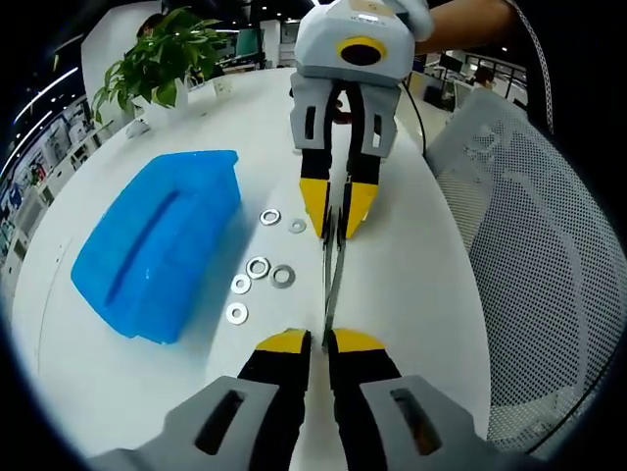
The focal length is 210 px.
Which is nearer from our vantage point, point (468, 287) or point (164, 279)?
point (164, 279)

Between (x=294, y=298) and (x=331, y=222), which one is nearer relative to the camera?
(x=294, y=298)

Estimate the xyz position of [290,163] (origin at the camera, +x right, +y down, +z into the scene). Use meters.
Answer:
(-0.033, -0.092, 0.244)

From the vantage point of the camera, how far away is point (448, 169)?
25.5 centimetres

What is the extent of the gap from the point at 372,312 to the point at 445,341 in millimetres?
63

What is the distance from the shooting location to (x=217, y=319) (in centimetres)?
12.5

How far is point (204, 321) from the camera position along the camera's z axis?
0.123 meters

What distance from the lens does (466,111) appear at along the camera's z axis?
0.197 meters

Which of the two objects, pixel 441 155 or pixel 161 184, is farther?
pixel 441 155

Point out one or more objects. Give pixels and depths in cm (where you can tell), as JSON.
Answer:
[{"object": "mesh chair", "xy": [529, 245]}, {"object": "tweezers", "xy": [333, 264], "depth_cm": 15.7}]

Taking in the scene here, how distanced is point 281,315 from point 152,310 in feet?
0.281

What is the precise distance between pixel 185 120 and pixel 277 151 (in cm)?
38.4

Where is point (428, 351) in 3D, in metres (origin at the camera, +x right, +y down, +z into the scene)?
(0.078, 0.080, 0.113)

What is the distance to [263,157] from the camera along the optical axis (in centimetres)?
25.3

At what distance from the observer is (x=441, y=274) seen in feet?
0.497

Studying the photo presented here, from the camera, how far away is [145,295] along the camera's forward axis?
0.082 meters

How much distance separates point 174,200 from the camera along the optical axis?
198 mm

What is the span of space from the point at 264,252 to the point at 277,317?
55 mm
